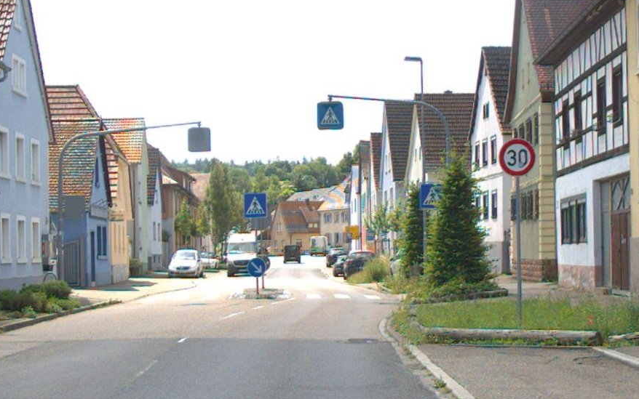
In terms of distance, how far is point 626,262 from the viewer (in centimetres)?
2986

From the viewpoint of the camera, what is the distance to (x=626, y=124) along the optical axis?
2903 cm

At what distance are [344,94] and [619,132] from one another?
1046 cm

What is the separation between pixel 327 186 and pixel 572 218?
7.66 meters

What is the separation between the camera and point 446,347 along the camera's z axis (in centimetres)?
1842

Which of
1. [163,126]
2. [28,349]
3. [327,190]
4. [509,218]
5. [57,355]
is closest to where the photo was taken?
[57,355]

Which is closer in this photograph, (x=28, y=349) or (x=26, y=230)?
(x=28, y=349)

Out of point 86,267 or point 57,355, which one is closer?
point 57,355

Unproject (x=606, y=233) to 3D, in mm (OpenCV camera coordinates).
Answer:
(7877, 897, 32329)

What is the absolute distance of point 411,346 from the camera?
18.2m

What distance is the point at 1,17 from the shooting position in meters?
36.4

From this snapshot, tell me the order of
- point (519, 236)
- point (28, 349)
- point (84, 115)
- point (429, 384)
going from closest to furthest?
point (429, 384) < point (28, 349) < point (519, 236) < point (84, 115)

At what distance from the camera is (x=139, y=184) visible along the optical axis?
7585 centimetres

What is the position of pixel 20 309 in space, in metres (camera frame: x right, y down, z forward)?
(-7.02, 2.47, 27.39)

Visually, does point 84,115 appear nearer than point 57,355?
No

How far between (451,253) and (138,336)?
15403 mm

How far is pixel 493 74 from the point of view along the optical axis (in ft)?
183

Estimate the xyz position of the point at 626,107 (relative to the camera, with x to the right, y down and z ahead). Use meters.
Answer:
(7.54, -2.13, 28.99)

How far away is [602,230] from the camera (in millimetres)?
32726

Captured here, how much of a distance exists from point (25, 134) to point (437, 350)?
2421cm

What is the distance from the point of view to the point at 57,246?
41.3 meters

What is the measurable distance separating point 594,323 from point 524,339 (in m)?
1.11

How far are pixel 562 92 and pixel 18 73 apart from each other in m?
17.3
